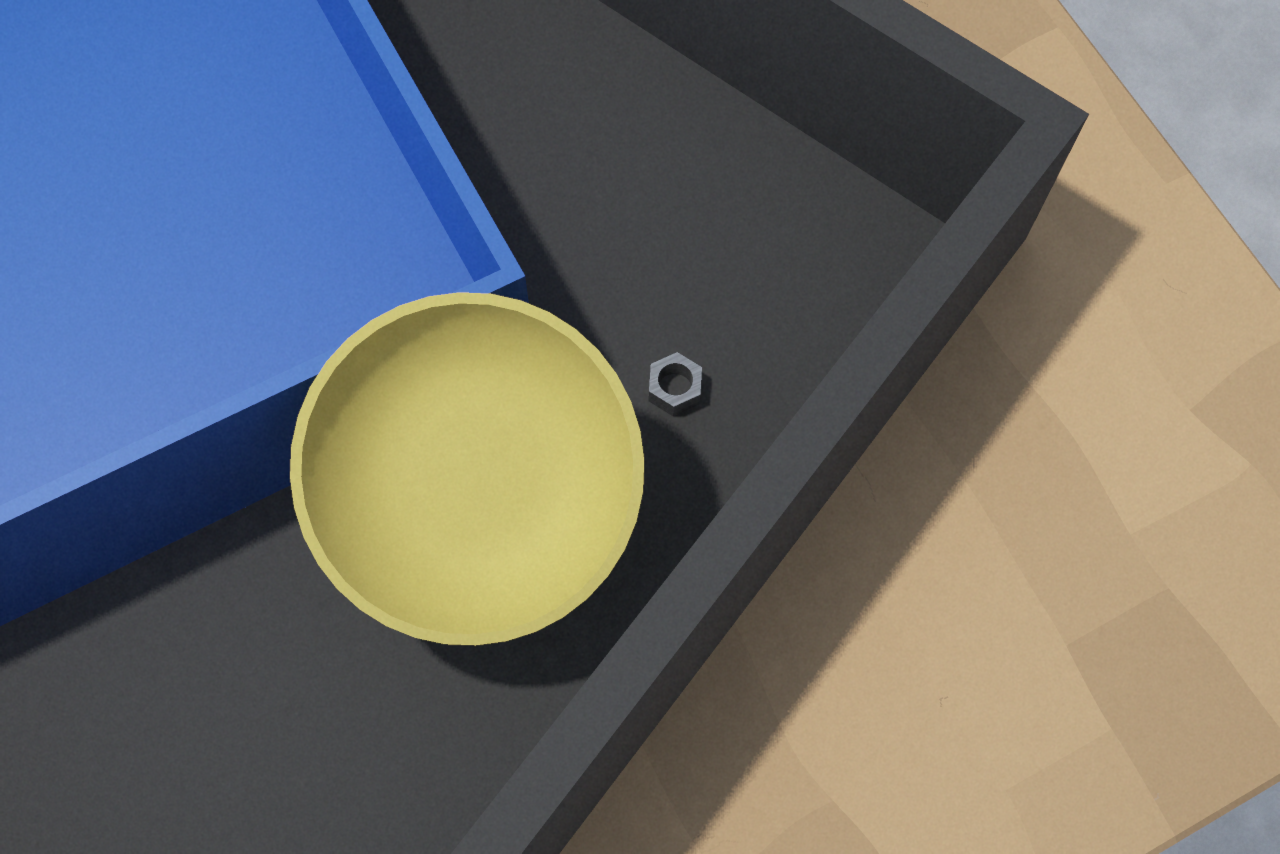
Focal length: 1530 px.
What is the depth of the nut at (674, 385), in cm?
48.6
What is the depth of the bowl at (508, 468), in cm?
41.2
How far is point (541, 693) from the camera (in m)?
0.450
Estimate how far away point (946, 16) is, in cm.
54.2
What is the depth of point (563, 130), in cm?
52.0
